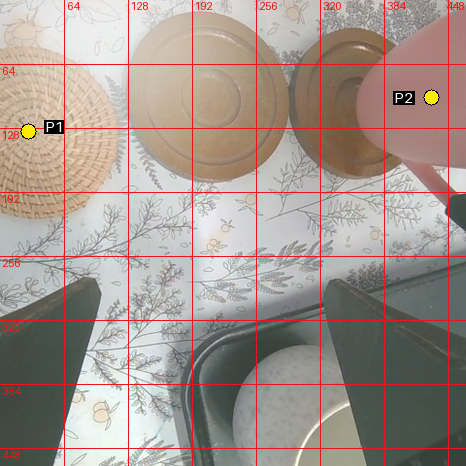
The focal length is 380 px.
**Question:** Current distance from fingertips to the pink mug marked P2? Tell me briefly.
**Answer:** That's about 13.6 centimeters.

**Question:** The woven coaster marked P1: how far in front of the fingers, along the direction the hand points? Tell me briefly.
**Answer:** That'd be 10.6 centimeters.

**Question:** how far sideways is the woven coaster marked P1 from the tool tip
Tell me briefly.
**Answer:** Something like 10.7 centimeters left.

